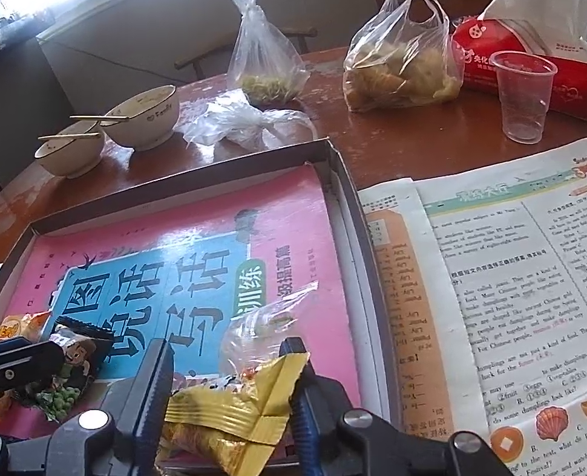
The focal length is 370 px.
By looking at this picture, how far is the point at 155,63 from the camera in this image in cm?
117.2

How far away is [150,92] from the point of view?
0.496 metres

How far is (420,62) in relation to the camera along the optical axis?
355mm

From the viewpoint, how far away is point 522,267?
203 mm

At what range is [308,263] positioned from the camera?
228 mm

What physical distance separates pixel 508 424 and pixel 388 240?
14.0 cm

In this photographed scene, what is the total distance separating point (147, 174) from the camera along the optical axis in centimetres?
40.9

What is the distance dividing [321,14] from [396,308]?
122.4cm

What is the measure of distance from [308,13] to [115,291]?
120.7cm

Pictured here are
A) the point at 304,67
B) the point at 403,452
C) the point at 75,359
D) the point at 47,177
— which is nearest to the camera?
the point at 403,452

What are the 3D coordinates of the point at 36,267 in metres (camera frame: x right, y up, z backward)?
(-0.241, -0.027, -0.290)

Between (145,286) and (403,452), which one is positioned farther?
(145,286)

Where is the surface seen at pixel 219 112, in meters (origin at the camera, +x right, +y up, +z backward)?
(-0.071, 0.128, -0.357)

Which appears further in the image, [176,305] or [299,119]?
[299,119]

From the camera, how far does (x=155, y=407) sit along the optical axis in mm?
83

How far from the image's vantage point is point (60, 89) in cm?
110.6

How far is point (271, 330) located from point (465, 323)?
11.1 cm
